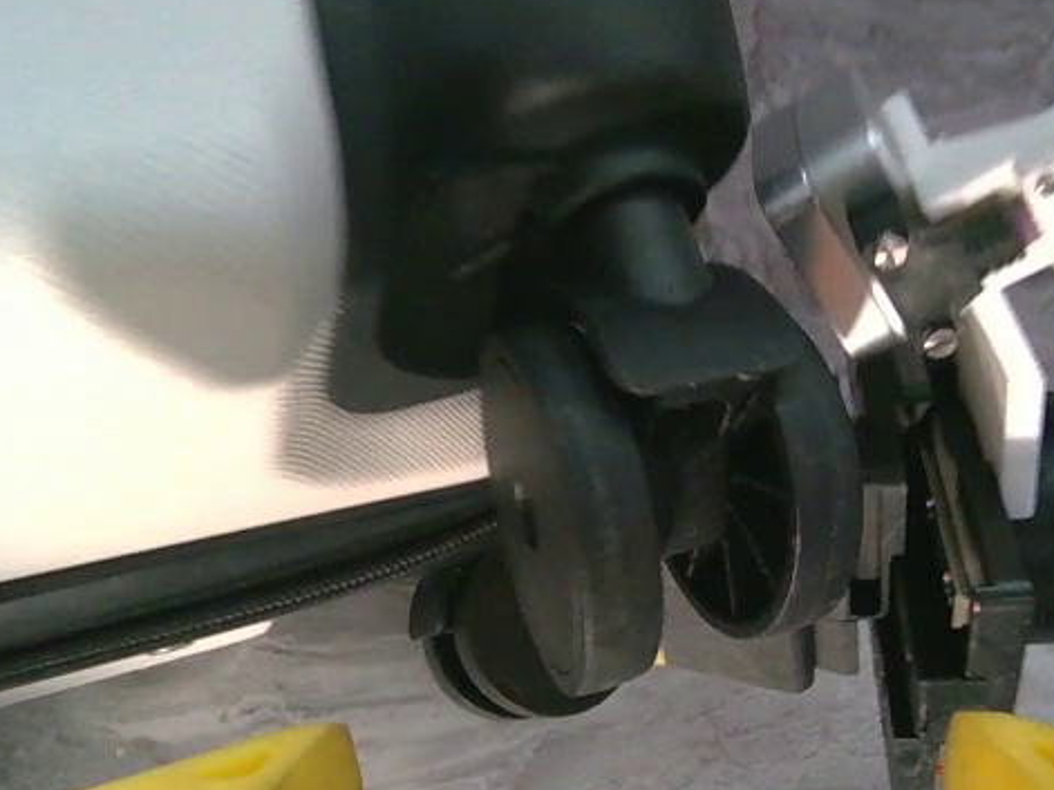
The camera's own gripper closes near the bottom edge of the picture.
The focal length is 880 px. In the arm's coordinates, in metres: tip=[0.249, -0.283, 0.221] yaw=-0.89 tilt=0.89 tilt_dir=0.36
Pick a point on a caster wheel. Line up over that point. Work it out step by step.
Caster wheel: pixel (578, 549)
Going straight down, the gripper lands at: (404, 781)
Gap right in the picture ≈ -0.004 m
Gap up in the picture ≈ 0.027 m
Picture right, in the arm's axes = (cos(yaw), sin(yaw)) = (cos(-0.89), sin(-0.89)) = (0.629, -0.777)
Picture up, in the arm's axes = (-sin(yaw), cos(yaw)) = (0.777, 0.629)
Move = gap right × picture right + gap up × picture up = -0.004 × (0.629, -0.777) + 0.027 × (0.777, 0.629) = (0.018, 0.020) m
Goal = tip + move = (0.249, -0.283) + (0.018, 0.020) = (0.267, -0.263) m
Length of the move = √(0.018² + 0.020²) = 0.027 m
Lined up already (within 0.02 m)? 0.027 ≥ 0.02, so no
